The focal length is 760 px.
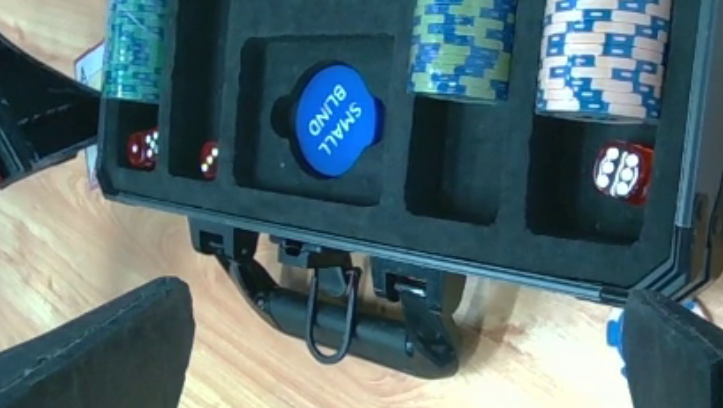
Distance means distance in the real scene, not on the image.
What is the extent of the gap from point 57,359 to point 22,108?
0.34m

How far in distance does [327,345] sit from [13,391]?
0.27 meters

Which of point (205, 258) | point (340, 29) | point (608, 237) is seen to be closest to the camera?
point (608, 237)

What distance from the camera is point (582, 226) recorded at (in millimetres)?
251

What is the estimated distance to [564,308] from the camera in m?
0.30

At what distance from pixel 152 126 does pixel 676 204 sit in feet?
0.96

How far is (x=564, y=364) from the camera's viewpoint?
296mm

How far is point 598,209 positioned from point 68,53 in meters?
0.45

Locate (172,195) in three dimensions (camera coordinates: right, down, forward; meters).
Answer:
(-0.093, -0.004, 0.388)

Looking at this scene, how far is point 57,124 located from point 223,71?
101 mm

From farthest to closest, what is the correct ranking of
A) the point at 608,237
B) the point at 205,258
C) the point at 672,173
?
the point at 205,258 → the point at 608,237 → the point at 672,173

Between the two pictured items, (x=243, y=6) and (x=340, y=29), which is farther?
(x=243, y=6)

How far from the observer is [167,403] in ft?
0.46

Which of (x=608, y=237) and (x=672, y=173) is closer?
(x=672, y=173)

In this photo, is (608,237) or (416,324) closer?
(608,237)

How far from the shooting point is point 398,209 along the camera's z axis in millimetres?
285

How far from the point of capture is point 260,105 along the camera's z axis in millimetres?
357

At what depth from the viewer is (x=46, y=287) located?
1.921 feet

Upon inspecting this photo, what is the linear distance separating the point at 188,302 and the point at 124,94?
26.6 centimetres

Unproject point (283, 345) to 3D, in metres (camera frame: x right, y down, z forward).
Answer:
(-0.040, 0.075, 0.408)

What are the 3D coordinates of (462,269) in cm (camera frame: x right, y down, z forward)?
(3.6, 2.3, 26.5)

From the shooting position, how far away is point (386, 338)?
12.89 inches

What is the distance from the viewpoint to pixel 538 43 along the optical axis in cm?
24.5
